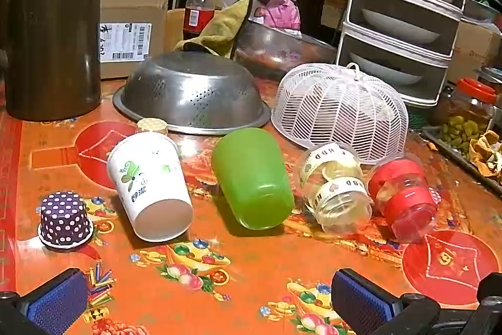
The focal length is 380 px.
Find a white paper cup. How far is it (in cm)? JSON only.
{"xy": [149, 192], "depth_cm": 28.7}
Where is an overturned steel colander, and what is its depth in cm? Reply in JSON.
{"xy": [194, 92], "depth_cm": 50.4}
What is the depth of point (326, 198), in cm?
33.0
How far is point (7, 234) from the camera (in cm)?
29.6
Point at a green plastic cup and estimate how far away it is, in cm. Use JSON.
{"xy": [252, 177], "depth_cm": 32.2}
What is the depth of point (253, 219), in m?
0.326
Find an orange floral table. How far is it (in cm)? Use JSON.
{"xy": [209, 298], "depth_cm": 27.4}
